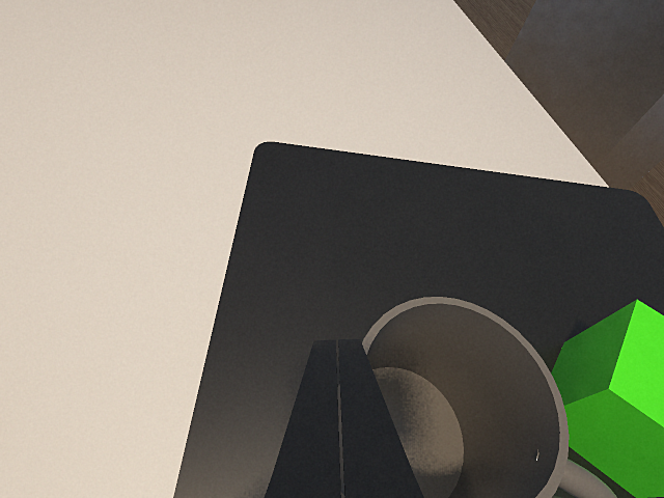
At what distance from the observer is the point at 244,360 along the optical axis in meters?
0.206

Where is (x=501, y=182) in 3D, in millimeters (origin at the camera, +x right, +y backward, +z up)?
(142, -321, 56)

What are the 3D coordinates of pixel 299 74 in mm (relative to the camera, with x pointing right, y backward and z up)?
(-32, -372, 170)

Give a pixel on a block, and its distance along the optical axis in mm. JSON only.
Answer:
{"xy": [617, 397], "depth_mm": 163}

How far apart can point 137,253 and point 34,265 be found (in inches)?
2.15

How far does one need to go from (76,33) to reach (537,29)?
188.6 centimetres

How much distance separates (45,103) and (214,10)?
21.3cm

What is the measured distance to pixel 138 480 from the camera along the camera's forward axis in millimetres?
170

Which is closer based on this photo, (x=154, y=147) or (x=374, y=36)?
(x=154, y=147)

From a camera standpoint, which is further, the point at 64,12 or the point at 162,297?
the point at 64,12

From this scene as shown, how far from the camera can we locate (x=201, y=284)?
9.01 inches

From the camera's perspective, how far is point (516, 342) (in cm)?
14.6

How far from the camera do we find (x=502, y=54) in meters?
2.460

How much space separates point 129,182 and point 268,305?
0.136m

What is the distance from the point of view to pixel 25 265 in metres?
0.220

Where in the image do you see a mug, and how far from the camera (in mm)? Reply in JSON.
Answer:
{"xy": [472, 405], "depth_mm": 184}

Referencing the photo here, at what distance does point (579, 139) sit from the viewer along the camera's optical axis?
4.993 ft

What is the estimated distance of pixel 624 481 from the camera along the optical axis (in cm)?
19.3

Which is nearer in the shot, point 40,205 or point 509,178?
point 40,205
